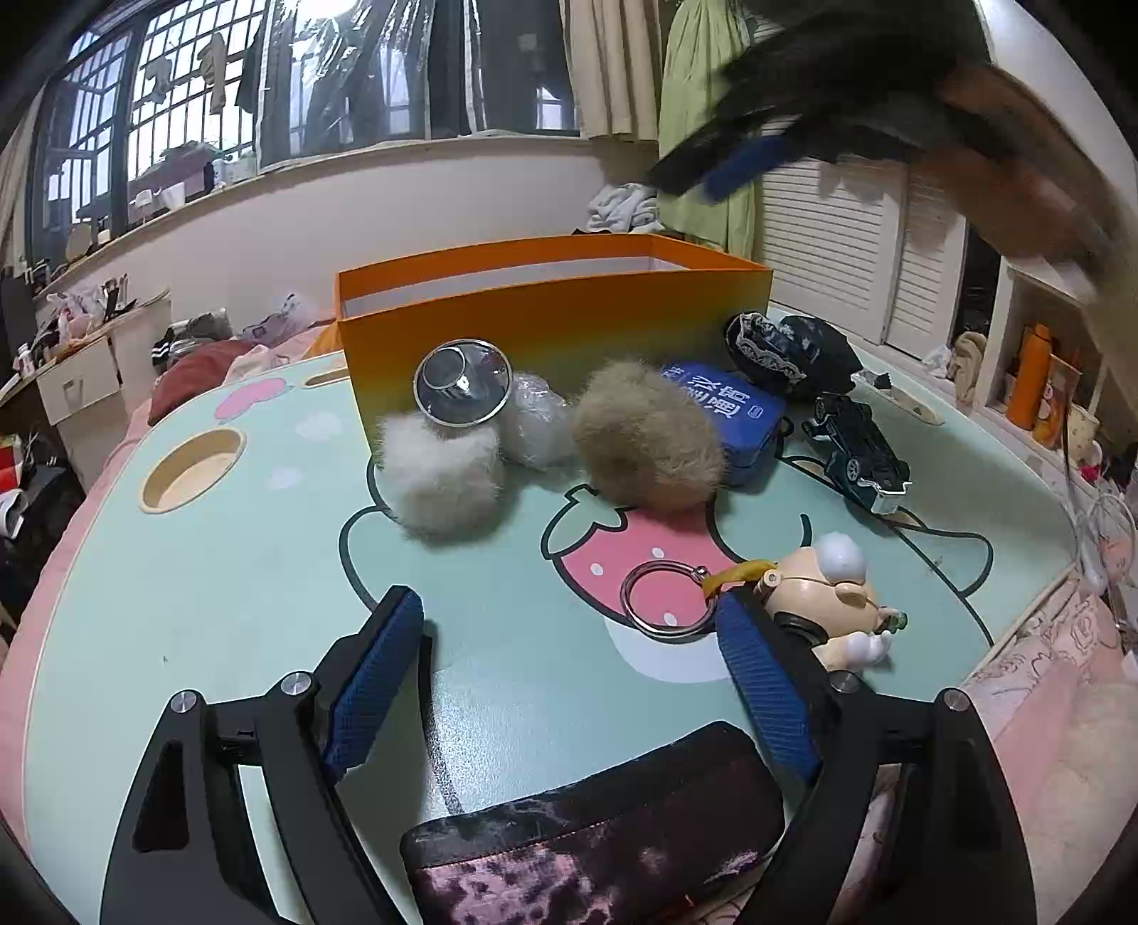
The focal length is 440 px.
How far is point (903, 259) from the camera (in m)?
0.709
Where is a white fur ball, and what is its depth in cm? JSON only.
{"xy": [440, 477], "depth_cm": 13.6}
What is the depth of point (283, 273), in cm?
111.3
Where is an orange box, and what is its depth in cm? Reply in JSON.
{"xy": [570, 303], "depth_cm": 17.2}
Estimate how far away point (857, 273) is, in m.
0.836
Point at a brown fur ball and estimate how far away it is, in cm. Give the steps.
Pixel: (649, 447)
Endpoints: (579, 399), (713, 491)
Apparent size = sqrt((713 - 579)^2 + (491 - 399)^2) = 163 px
Real size: about 5.6 cm
Distance from the camera = focal length * real size / apparent size = 440 * 5.6 / 163 = 15.1 cm
